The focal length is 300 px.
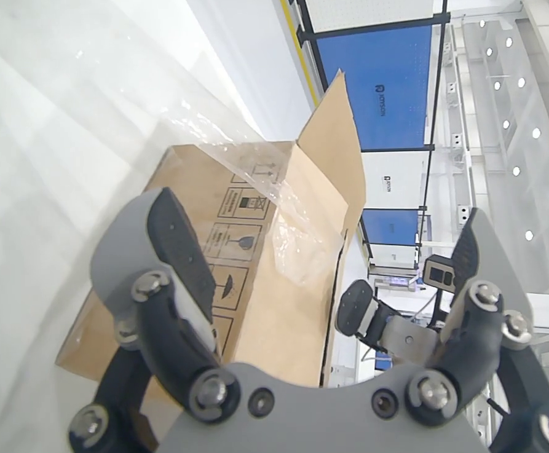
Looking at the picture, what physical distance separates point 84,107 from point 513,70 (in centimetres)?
684.0

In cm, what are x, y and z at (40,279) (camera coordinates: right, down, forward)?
(-18.3, 4.1, 25.6)

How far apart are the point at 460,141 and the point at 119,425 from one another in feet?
22.624

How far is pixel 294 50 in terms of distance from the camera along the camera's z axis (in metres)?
2.184

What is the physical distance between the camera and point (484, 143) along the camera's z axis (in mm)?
5456

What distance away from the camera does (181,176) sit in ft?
1.065

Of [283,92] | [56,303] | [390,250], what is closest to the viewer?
[56,303]

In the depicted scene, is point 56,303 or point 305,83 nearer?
point 56,303

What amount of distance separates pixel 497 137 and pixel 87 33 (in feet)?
23.703

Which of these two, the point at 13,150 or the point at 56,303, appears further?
the point at 56,303

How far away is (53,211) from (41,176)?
0.029 m

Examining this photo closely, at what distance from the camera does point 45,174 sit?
0.821 ft

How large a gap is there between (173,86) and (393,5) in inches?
88.89

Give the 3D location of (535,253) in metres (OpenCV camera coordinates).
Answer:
(4.877, 0.567, 4.807)

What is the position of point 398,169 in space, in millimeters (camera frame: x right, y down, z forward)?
(1541, -702, 3469)

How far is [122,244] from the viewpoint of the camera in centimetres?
9.6

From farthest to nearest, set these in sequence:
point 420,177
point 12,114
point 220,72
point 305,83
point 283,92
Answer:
point 420,177 > point 305,83 > point 283,92 > point 220,72 > point 12,114

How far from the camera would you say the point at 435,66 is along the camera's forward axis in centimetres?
216.7

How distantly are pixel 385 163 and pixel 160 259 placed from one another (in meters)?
3.698

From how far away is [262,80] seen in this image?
179.0 cm

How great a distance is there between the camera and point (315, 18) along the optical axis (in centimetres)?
210.2

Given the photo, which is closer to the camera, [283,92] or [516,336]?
[516,336]

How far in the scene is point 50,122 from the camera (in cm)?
24.7
